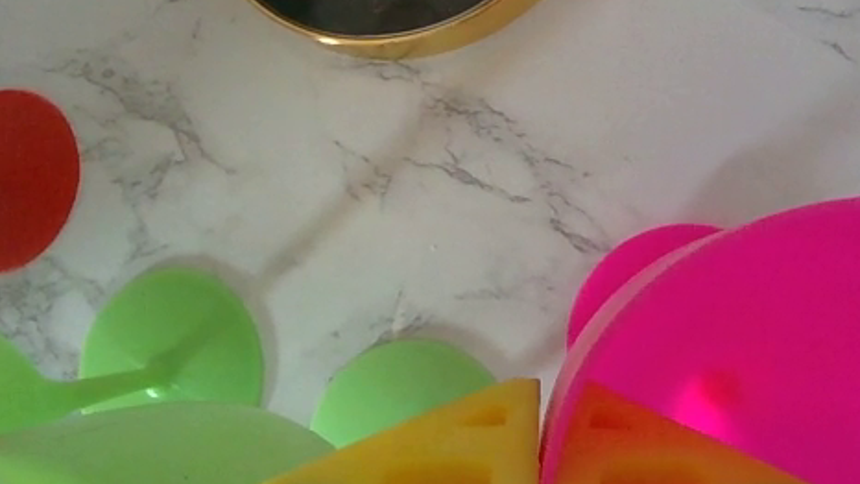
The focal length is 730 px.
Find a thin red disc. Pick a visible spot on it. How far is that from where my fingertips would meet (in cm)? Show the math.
Where the fingertips would meet: pixel (543, 421), depth ≈ 9.3 cm
Thin red disc: pixel (11, 143), depth ≈ 29.0 cm
Forward = object depth - fingertip depth = 29.0 - 9.3 = 19.7 cm
Right of the fingertips ≈ -21.3 cm
Down from the fingertips ≈ -3.5 cm
Total distance = √(forward² + right² + down²) = √(19.7² + (-21.3)² + (-3.5)²) = 29.2 cm
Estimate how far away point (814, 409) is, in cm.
11.1
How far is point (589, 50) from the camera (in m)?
0.25
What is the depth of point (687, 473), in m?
0.07
